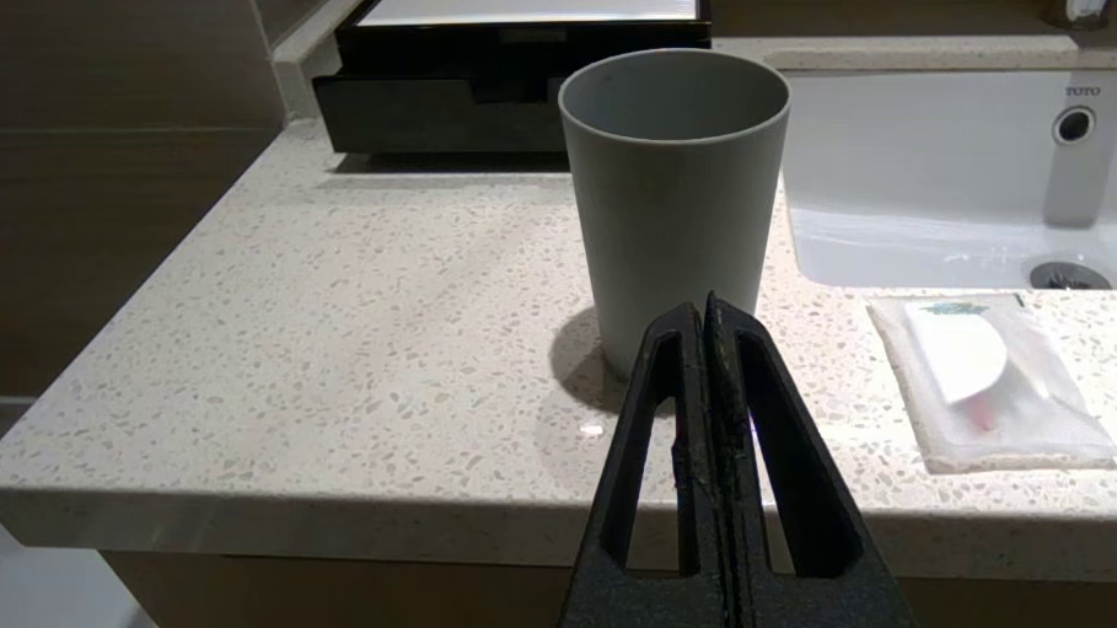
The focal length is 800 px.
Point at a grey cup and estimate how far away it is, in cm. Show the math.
Position in the image: (674, 191)
Endpoints: (580, 224), (775, 189)
Span in the image = √((775 - 580)² + (224 - 189)²) = 198 px
Real span ≈ 6.5 cm
Depth = focal length · real span / span in the image = 800 · 6.5 / 198 = 26.3 cm
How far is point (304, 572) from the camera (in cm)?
32.7
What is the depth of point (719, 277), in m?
0.272
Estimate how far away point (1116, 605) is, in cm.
30.0
